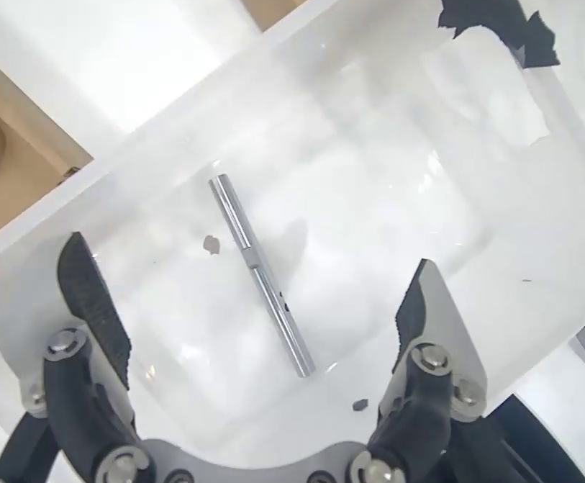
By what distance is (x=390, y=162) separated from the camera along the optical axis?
26.3 centimetres

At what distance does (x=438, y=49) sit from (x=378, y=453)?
28.0 centimetres

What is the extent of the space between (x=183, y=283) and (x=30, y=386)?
15.8 cm

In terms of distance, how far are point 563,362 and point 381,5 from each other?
30.3 cm

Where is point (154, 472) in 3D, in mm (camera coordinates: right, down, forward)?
(-24, 42, 57)

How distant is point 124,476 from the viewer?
0.178 ft

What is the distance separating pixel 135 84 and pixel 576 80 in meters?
0.337

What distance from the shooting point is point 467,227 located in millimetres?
278

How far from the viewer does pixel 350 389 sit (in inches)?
10.33

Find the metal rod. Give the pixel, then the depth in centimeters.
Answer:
(260, 276), 24.2 centimeters

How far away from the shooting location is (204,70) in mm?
233

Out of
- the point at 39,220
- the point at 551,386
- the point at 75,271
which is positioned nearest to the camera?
the point at 75,271

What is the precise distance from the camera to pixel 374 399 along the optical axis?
0.265 metres

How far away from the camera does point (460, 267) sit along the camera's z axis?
27.8 cm

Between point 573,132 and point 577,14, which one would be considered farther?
point 577,14

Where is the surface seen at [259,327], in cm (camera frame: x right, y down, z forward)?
(-2.4, 6.2, 24.9)

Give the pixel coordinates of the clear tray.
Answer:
(182,111)

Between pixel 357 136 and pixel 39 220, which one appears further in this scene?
pixel 357 136

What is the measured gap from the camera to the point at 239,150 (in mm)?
239
